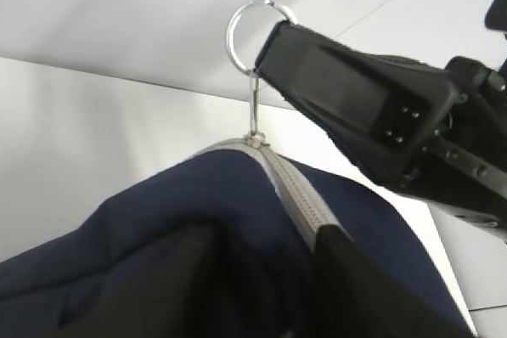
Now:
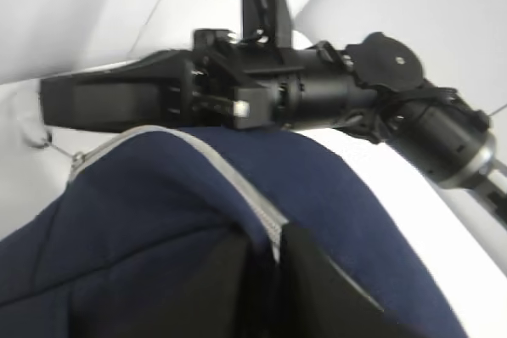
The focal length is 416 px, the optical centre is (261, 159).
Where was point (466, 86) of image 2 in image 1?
out of view
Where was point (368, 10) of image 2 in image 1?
hidden
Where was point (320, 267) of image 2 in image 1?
on the gripper
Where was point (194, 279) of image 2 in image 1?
on the gripper
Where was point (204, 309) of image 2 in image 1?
on the gripper
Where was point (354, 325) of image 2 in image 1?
on the gripper
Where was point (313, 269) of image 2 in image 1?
on the gripper
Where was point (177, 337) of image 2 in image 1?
on the gripper
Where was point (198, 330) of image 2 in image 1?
on the gripper
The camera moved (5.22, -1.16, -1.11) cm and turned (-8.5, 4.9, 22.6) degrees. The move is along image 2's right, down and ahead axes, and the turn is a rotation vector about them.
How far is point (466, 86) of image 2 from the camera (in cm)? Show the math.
Match in image 1: out of view, so can't triangulate
Depth ≈ 67.3 cm
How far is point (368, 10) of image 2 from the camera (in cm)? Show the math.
Match in image 1: hidden, so can't triangulate
Depth ≈ 72.5 cm
